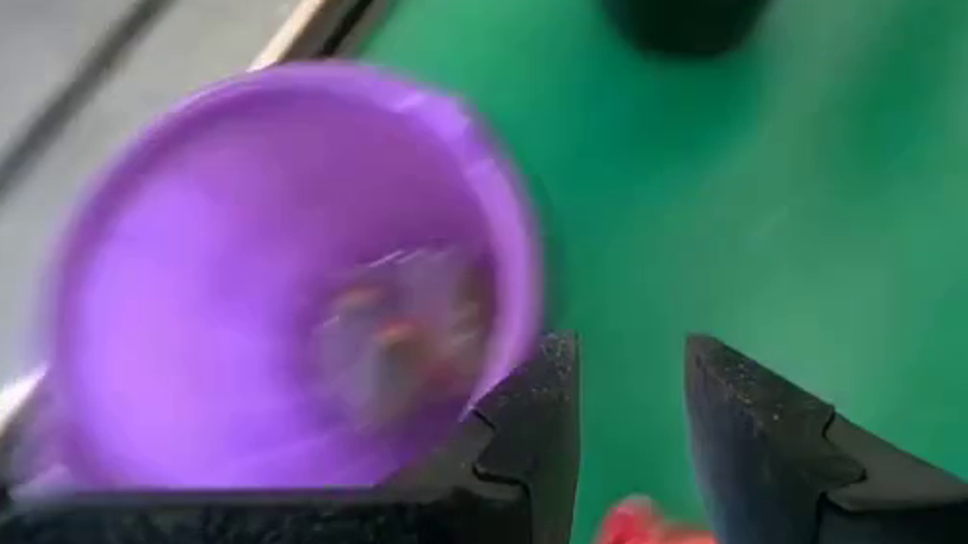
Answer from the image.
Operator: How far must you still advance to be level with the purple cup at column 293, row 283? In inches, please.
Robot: 7.5 inches
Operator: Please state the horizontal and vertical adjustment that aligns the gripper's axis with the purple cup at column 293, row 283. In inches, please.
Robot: left: 6.0 inches; down: 2.7 inches
